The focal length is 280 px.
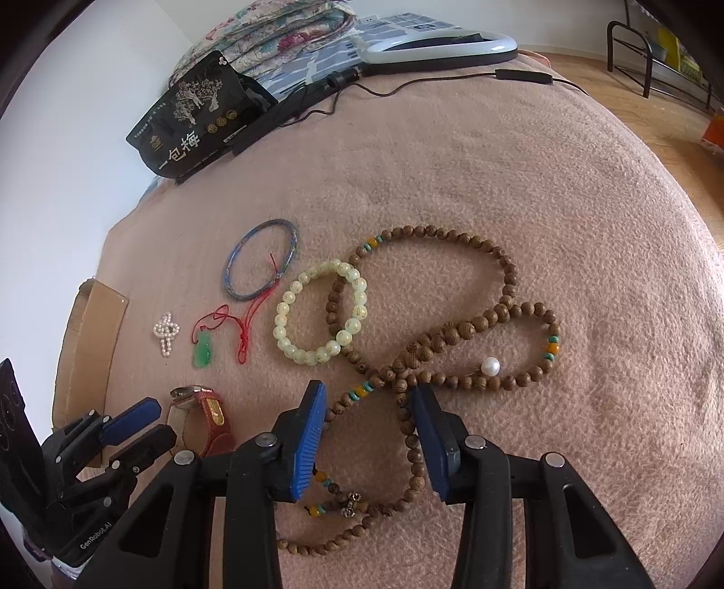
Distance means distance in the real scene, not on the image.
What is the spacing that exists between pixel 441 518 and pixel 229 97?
46.9 cm

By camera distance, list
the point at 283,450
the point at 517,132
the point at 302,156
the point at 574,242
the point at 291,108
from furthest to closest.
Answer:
the point at 291,108 → the point at 302,156 → the point at 517,132 → the point at 574,242 → the point at 283,450

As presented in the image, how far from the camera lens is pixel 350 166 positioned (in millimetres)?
203

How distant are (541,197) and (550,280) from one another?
58 mm

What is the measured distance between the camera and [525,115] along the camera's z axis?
16.4 centimetres

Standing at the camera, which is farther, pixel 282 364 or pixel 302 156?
pixel 302 156

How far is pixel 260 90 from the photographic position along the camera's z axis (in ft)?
0.93

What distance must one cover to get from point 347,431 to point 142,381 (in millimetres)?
227

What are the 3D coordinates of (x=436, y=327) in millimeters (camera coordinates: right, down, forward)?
(35, 6, 129)

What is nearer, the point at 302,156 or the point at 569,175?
the point at 569,175

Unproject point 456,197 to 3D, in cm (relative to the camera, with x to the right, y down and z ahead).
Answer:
(5.7, -7.2, 15.4)

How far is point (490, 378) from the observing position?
11.1 cm

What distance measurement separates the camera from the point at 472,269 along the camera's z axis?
134 mm

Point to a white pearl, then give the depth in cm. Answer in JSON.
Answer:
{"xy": [490, 366], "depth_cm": 11.2}

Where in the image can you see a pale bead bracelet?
[321, 317]

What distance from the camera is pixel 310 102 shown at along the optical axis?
0.29 metres

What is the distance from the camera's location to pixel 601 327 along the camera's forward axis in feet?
0.32

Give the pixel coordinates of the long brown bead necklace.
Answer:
(452, 335)

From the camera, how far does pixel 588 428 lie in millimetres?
85

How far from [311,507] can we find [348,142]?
0.916ft
